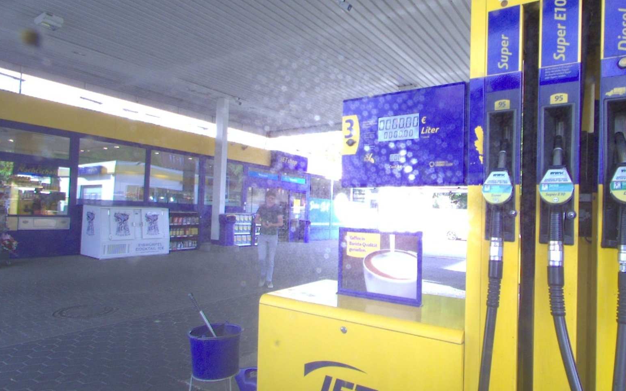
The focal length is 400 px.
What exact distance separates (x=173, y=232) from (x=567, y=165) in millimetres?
11607

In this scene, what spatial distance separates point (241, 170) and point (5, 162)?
9.19 metres

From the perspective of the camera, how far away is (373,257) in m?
13.1

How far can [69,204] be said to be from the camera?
1001 centimetres

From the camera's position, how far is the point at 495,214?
1230 millimetres

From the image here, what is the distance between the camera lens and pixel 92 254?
979 cm

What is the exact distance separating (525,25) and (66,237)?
11.0 meters

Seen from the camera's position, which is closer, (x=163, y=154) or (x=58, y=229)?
(x=58, y=229)

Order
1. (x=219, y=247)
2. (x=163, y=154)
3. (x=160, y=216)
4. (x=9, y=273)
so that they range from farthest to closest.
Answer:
(x=163, y=154), (x=219, y=247), (x=160, y=216), (x=9, y=273)

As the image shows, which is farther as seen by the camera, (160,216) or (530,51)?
(160,216)

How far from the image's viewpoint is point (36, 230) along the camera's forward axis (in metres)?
9.46

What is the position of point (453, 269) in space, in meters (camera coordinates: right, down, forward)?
(3.93, 1.98, 10.94)

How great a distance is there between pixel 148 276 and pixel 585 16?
8407mm

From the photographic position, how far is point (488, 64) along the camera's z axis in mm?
1381

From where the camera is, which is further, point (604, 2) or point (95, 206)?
point (95, 206)

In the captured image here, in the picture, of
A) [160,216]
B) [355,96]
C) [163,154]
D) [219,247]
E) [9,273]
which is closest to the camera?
[355,96]

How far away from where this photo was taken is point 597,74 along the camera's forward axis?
1.02 m

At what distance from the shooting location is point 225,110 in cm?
1268

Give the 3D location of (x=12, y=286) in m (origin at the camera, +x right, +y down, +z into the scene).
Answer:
(-4.87, 1.43, 6.76)

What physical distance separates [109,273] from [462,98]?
8582 millimetres

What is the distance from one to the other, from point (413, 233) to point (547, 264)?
67.9ft

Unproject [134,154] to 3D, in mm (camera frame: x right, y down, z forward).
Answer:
(-5914, -1314, 13666)

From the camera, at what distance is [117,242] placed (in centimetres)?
996
